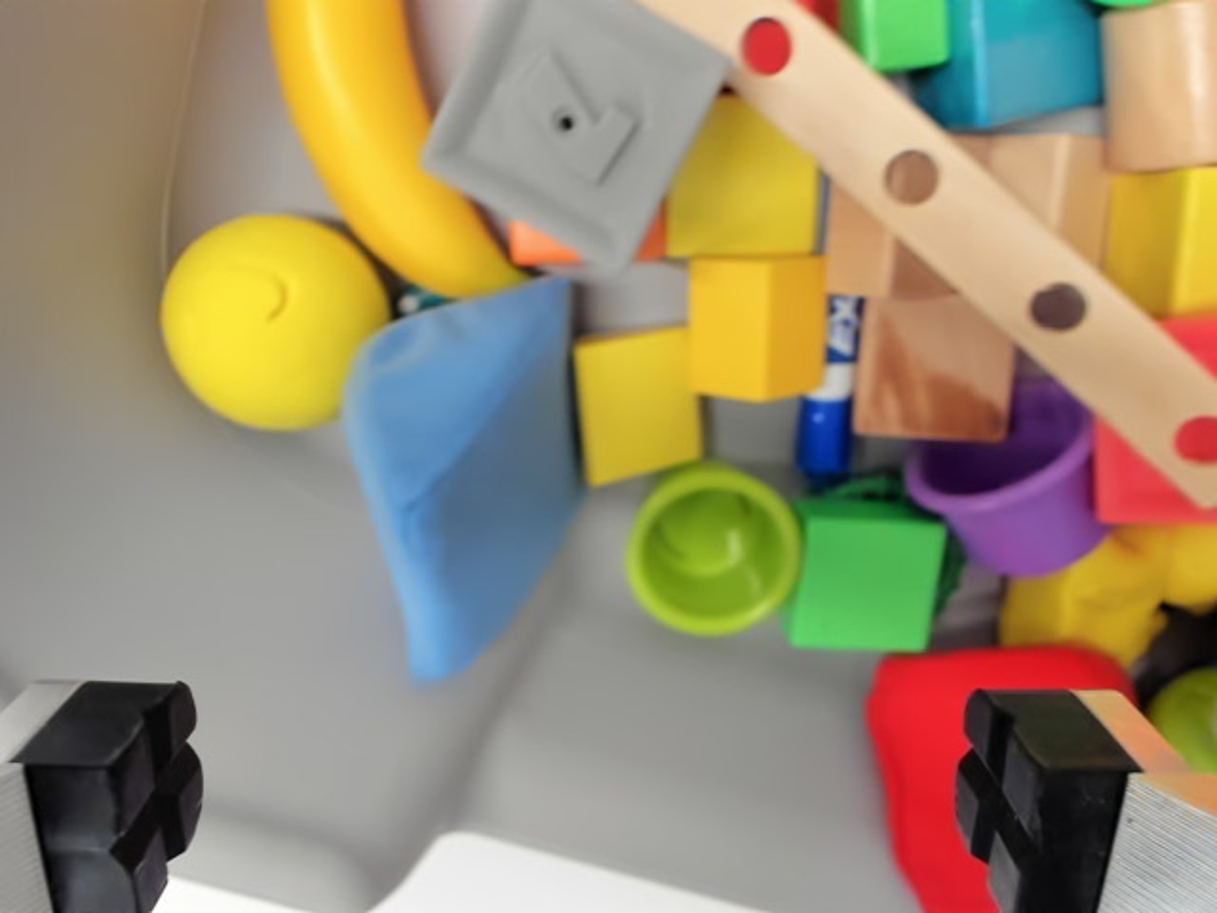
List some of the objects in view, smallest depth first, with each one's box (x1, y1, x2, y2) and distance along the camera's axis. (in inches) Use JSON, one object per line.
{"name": "gray plastic square", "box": [424, 0, 728, 270], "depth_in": 9.0}
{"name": "wooden block", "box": [915, 0, 1103, 129], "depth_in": 9.7}
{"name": "wooden plank with holes", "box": [637, 0, 1217, 508], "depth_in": 9.8}
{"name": "yellow ball", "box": [162, 215, 390, 432], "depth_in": 10.1}
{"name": "yellow toy banana", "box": [268, 0, 525, 297], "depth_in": 10.3}
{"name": "wooden block", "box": [1103, 0, 1217, 171], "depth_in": 10.3}
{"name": "yellow block", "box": [1107, 167, 1217, 318], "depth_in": 10.9}
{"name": "wooden block", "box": [827, 135, 1111, 299], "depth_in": 10.9}
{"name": "yellow block", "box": [690, 257, 827, 401], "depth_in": 11.0}
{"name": "purple cup", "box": [905, 379, 1109, 576], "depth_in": 11.0}
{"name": "yellow block", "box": [667, 95, 820, 257], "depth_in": 11.1}
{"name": "wooden block", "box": [508, 209, 667, 266], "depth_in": 11.2}
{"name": "wooden block", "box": [854, 297, 1015, 441], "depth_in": 11.6}
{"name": "yellow block", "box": [574, 327, 702, 485], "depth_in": 11.9}
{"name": "yellow block", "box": [998, 533, 1166, 666], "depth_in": 12.1}
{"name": "green block", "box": [785, 498, 949, 652], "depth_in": 12.1}
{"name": "blue marker", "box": [797, 297, 863, 479], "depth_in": 12.2}
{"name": "green cup", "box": [626, 462, 802, 637], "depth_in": 13.1}

